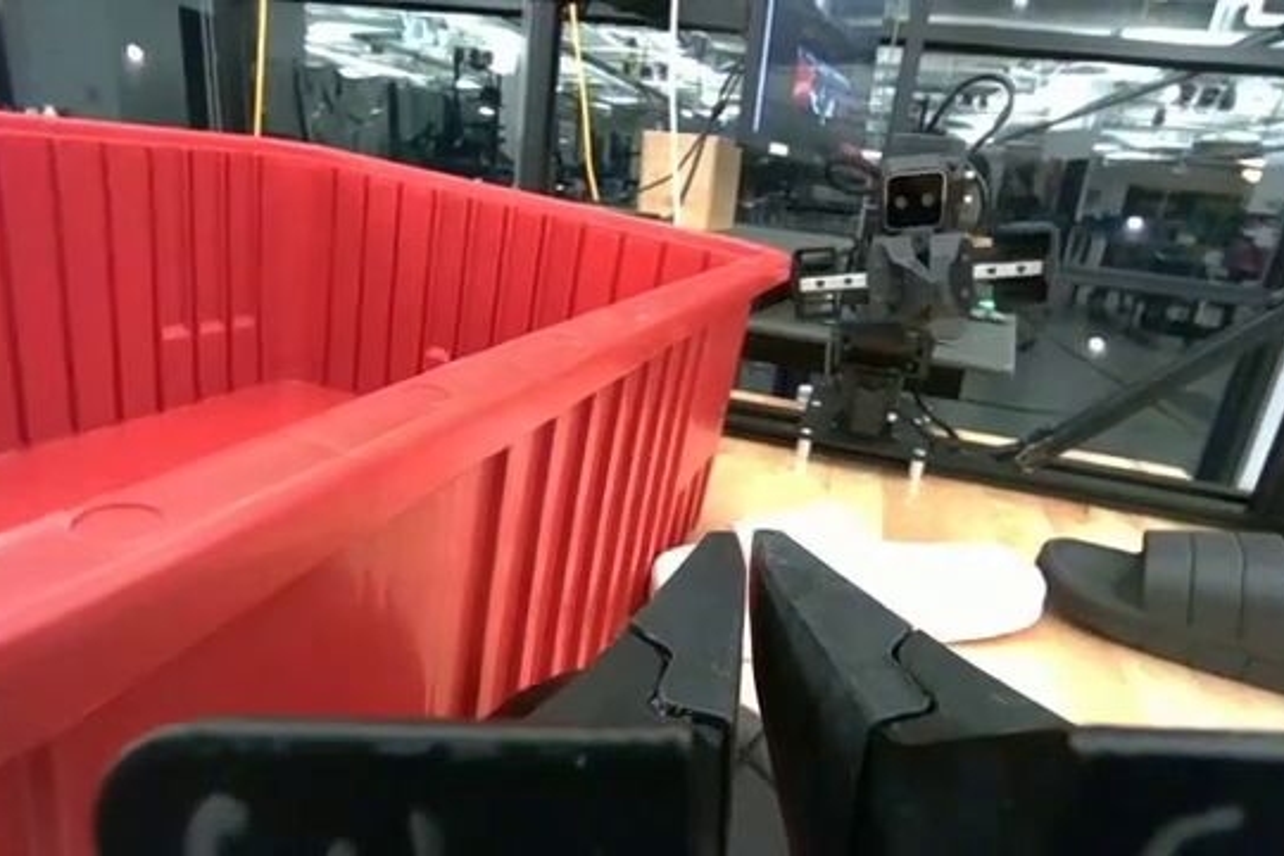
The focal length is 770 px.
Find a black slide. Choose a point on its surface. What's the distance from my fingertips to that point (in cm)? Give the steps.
Where the fingertips would meet: at (731, 569), depth ≈ 11.0 cm
Black slide: at (1194, 602), depth ≈ 45.6 cm
Ahead = object depth - fingertip depth = 45.6 - 11.0 = 34.6 cm
Right of the fingertips ≈ 31.0 cm
Down from the fingertips ≈ 8.1 cm
Straight-line distance = sqrt(ahead^2 + right^2 + down^2) = sqrt(34.6^2 + 31.0^2 + 8.1^2) = 47.2 cm
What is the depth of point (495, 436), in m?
0.166
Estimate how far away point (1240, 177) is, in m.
2.590
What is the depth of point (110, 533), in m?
0.092
